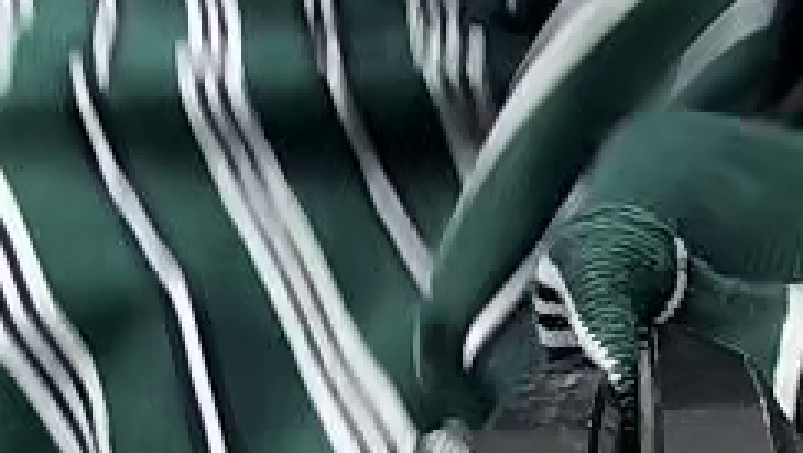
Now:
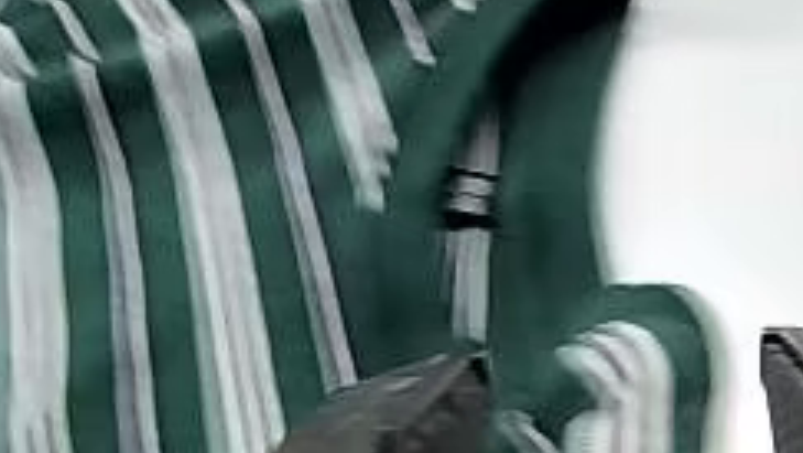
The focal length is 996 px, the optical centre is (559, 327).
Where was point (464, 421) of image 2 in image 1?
on the gripper
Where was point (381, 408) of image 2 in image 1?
on the gripper
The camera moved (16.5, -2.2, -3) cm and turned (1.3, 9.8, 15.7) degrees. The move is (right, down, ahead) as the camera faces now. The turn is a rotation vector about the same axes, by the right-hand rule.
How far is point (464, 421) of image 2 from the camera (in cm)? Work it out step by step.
In image 1: it moves with the camera, so can't triangulate
Depth: about 8.6 cm
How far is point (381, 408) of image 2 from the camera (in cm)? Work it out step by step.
In image 1: it moves with the camera, so can't triangulate
Depth: about 7.9 cm
